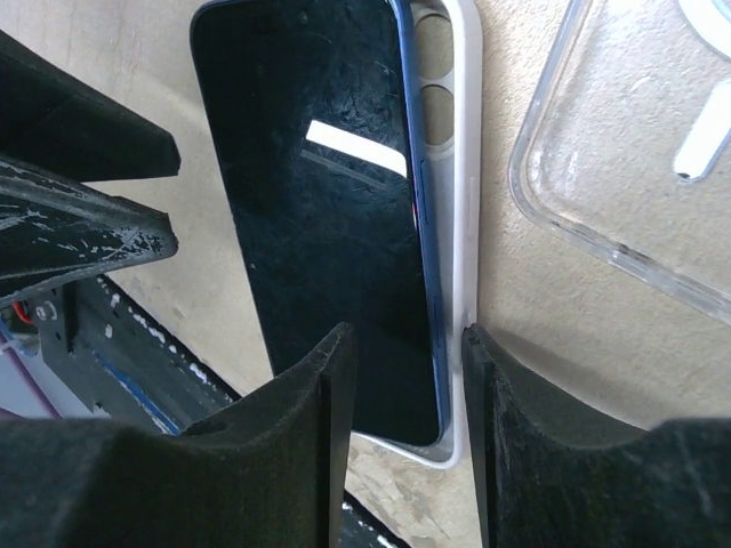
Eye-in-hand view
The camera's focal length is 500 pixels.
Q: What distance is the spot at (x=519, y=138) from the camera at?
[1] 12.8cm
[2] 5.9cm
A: 1
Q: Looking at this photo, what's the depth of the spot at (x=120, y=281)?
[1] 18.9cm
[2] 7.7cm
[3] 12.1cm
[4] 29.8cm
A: 4
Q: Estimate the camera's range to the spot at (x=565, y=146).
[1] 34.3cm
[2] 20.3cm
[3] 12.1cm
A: 3
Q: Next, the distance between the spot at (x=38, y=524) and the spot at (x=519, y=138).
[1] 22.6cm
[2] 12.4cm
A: 2
